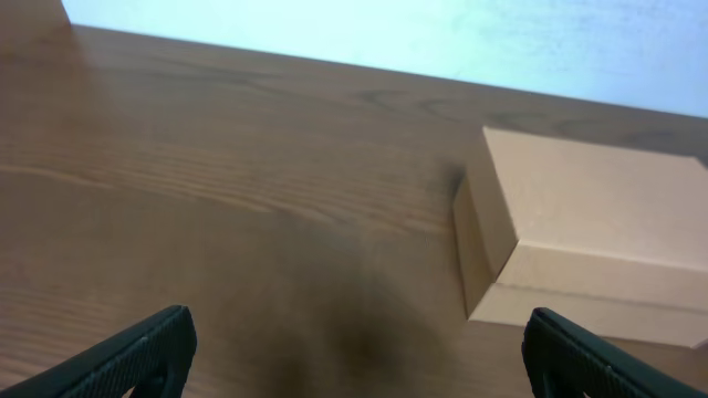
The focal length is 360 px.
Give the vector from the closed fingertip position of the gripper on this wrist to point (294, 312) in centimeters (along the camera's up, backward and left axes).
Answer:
(-5.6, -18.9, 4.8)

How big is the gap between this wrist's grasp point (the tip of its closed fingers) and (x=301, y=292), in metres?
0.21

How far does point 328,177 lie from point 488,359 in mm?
236

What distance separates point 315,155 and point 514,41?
14.77 inches

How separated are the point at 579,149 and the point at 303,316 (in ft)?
0.88

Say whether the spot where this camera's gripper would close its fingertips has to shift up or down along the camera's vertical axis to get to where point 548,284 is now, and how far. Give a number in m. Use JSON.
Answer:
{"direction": "down", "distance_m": 0.025}

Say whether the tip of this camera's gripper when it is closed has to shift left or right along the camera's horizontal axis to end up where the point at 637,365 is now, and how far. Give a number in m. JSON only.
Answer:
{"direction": "right", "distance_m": 0.052}

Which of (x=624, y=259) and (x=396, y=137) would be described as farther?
(x=396, y=137)

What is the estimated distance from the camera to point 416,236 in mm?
352

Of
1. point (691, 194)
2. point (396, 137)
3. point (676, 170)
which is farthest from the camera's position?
point (396, 137)

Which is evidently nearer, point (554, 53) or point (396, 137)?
point (396, 137)

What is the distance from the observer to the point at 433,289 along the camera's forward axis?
1.025ft

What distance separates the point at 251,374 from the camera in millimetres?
249

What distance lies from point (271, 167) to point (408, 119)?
20.8cm

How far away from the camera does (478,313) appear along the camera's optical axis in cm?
28.5

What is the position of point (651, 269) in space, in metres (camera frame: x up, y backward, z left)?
(-0.044, -0.227, -0.188)

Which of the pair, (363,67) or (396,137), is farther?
(363,67)

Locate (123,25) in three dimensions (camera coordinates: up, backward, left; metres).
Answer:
(0.296, -0.606, 0.399)

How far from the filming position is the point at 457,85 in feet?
1.94

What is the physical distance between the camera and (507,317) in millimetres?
288

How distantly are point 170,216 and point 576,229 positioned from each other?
33.8cm

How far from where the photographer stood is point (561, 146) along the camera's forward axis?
0.997 ft

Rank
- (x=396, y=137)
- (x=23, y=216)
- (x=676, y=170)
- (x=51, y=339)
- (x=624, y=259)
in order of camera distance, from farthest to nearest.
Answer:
(x=396, y=137), (x=23, y=216), (x=676, y=170), (x=51, y=339), (x=624, y=259)

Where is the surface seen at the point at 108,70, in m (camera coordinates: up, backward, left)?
(0.189, -0.518, 0.362)

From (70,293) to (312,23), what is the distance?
486 mm

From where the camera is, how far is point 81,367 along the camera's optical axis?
0.06m

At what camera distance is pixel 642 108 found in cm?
59.9
